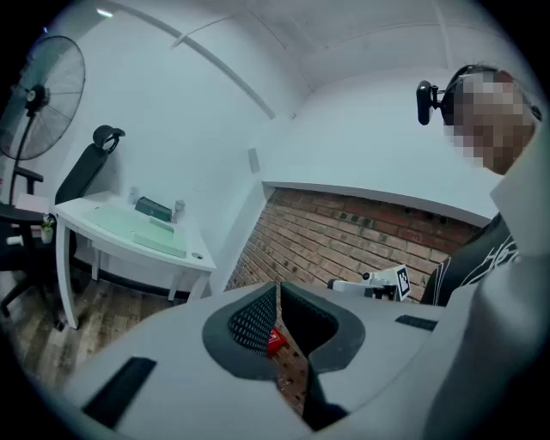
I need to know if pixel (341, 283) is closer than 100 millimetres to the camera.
no

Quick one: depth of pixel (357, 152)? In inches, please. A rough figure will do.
25 inches

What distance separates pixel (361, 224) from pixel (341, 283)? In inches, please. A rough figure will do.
21 inches

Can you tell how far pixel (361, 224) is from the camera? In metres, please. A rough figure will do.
0.61 metres

